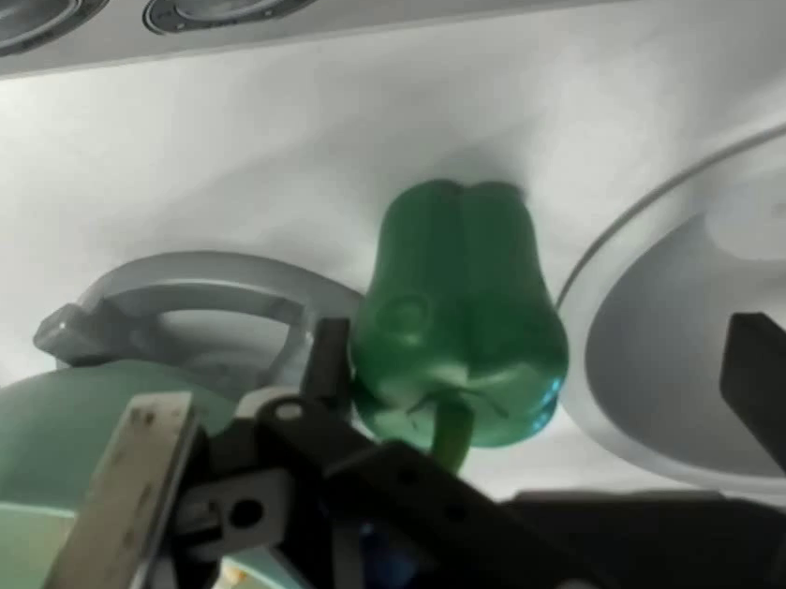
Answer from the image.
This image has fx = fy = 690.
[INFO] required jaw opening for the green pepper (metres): 0.042
